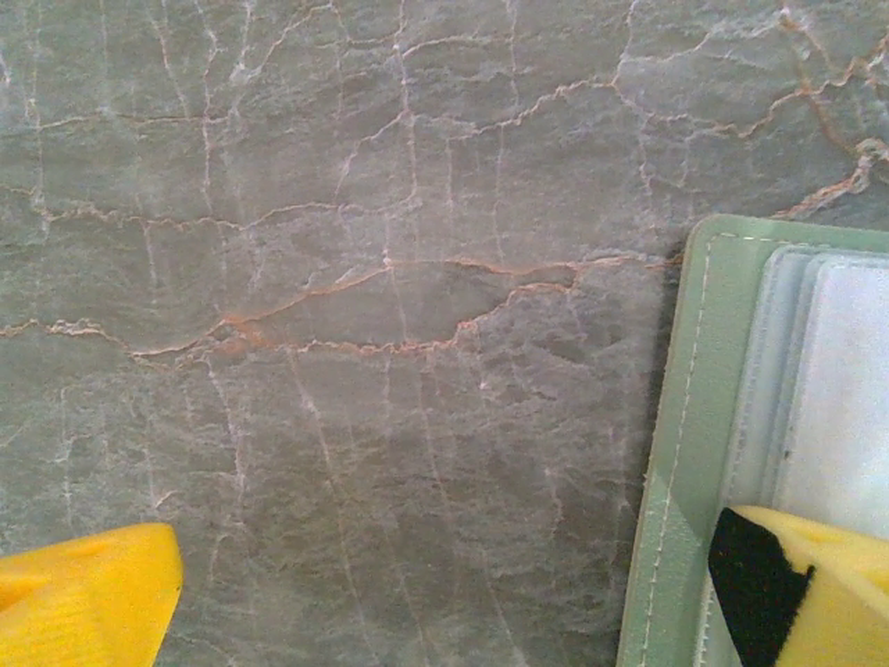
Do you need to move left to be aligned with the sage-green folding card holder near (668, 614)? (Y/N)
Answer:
N
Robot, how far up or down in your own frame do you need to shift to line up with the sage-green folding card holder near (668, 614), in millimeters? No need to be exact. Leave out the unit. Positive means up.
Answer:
-18
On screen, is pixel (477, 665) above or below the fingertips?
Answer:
below
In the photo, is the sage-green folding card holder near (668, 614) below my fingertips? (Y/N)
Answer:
Y
